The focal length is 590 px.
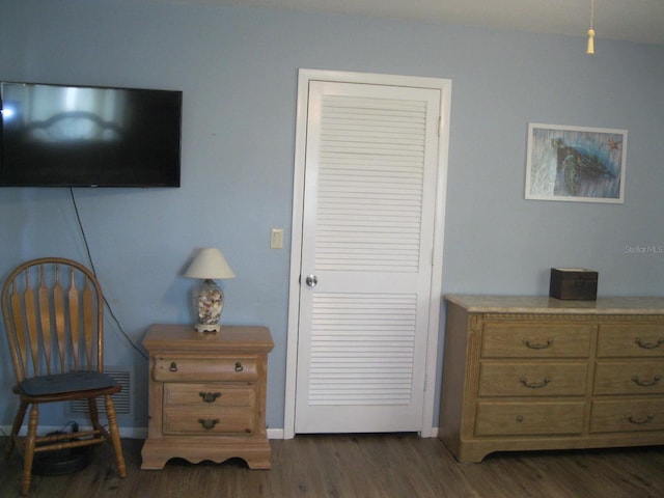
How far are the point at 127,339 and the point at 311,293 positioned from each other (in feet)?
3.31

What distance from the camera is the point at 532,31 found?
329 centimetres

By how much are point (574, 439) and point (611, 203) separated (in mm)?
1359

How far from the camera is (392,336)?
332cm

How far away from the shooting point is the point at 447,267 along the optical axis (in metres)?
3.34

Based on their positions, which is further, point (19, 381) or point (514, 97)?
point (514, 97)

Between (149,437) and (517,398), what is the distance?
1.85 m

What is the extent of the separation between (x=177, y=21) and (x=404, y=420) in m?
2.48

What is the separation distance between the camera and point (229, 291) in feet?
10.4

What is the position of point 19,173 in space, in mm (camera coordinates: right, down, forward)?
(-1467, -353, 2775)

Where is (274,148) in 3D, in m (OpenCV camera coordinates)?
(-0.31, -0.53, 3.15)

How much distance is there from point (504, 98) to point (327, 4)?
111 cm

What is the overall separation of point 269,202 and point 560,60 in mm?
1829

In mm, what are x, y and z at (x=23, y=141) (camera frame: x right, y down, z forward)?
(-1445, -503, 2771)

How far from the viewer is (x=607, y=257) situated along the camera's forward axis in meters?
3.48

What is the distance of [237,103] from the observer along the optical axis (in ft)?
10.2

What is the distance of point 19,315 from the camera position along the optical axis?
9.28 ft

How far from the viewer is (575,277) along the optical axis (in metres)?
3.27

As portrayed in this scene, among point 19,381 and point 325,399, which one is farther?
point 325,399

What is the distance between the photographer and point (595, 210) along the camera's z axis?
3.45m
